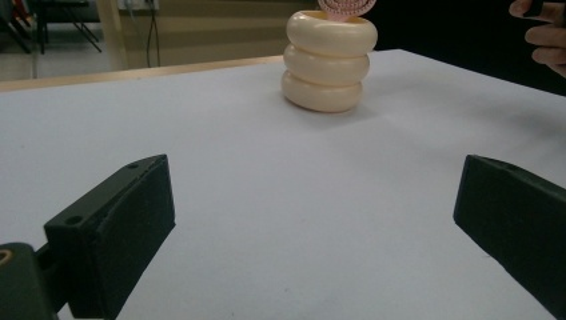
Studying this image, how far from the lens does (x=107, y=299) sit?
0.198 ft

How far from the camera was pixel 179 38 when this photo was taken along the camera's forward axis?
1452 millimetres

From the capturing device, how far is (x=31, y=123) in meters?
0.26

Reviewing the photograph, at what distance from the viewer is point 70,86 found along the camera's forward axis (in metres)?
0.34

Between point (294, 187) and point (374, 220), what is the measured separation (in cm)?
6.4

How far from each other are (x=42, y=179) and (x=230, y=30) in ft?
5.05

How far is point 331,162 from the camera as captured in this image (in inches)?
10.33

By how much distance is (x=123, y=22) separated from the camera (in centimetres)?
131.4

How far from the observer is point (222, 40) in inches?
61.71

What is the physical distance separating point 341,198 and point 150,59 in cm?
149.8

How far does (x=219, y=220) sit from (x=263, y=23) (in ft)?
5.45

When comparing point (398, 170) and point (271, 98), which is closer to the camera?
point (398, 170)

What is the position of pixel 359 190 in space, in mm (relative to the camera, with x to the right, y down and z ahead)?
(61, 24, 232)

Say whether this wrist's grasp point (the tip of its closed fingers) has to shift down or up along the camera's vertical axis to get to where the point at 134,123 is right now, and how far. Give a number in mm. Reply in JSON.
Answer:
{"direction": "up", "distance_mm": 38}

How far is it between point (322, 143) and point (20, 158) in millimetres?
251

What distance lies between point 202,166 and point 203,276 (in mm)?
103

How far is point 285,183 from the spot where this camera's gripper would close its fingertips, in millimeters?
120

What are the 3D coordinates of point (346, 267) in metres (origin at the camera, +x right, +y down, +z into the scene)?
(0.037, 0.063, 0.171)

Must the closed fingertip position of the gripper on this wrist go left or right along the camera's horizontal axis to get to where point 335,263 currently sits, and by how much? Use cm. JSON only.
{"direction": "right", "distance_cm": 2.1}

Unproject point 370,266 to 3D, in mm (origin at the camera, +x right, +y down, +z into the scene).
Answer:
(52, 63, 173)

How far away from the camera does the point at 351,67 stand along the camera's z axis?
31.6 centimetres

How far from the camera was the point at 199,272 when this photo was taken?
0.16 meters

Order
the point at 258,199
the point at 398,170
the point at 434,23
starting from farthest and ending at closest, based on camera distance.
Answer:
the point at 434,23 → the point at 398,170 → the point at 258,199

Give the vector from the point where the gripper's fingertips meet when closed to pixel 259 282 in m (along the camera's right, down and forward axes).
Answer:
(-0.023, 0.064, 0.046)

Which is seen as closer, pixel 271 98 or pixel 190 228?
pixel 190 228

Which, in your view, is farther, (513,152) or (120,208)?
(513,152)

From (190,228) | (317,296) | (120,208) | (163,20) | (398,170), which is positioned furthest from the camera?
(163,20)
